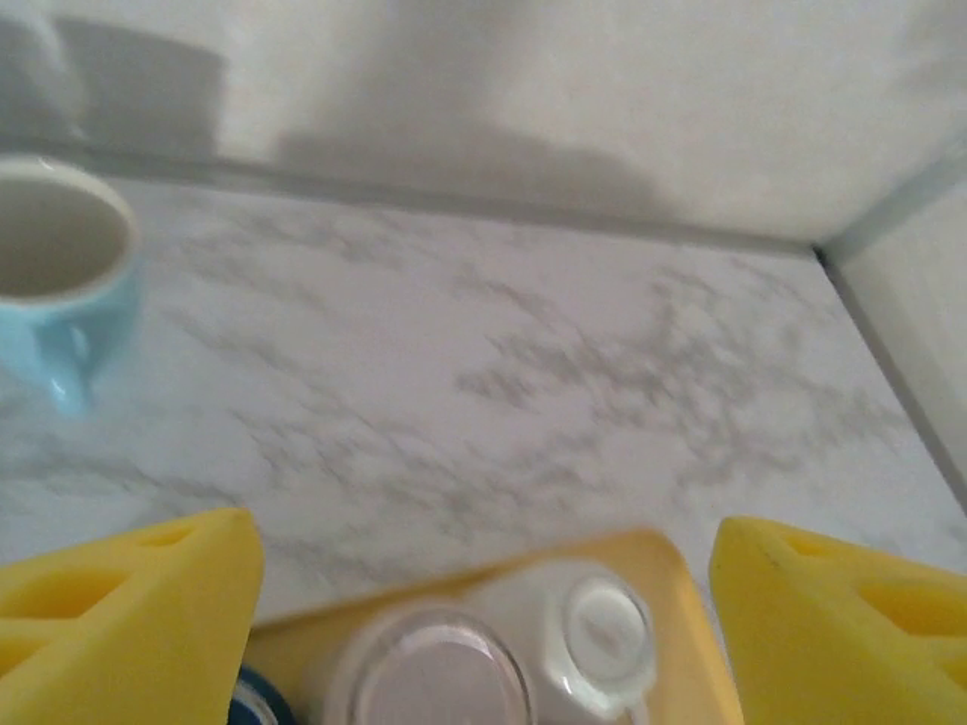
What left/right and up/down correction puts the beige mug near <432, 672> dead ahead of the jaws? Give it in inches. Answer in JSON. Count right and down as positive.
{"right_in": -0.8, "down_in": 5.5}
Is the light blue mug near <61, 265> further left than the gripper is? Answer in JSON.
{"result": true}
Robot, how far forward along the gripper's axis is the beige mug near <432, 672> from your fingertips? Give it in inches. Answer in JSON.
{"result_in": 2.6}
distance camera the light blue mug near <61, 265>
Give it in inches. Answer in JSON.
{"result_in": 11.9}
